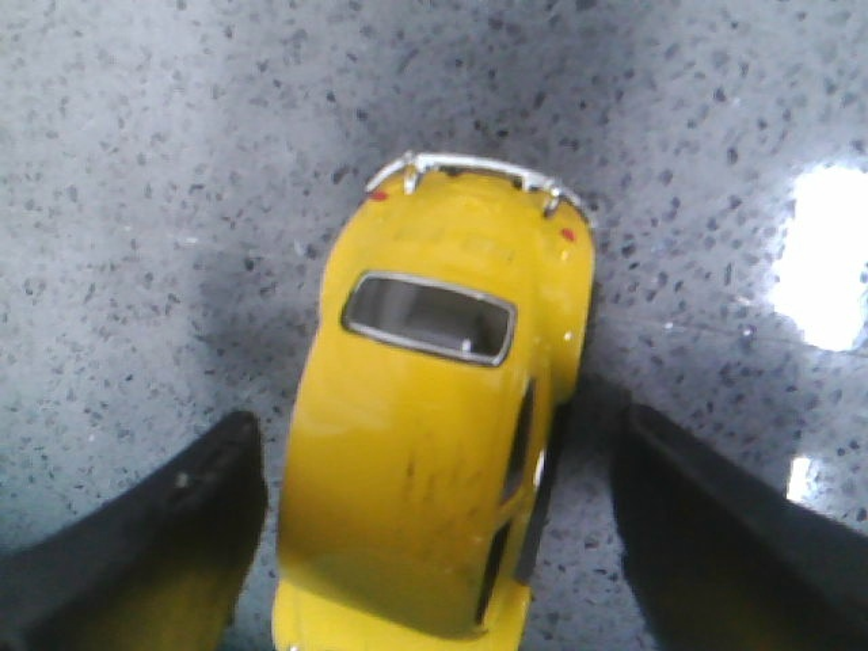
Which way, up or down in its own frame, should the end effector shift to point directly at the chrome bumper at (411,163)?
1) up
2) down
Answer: 1
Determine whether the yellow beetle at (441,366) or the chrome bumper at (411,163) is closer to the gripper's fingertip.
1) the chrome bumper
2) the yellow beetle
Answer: 2
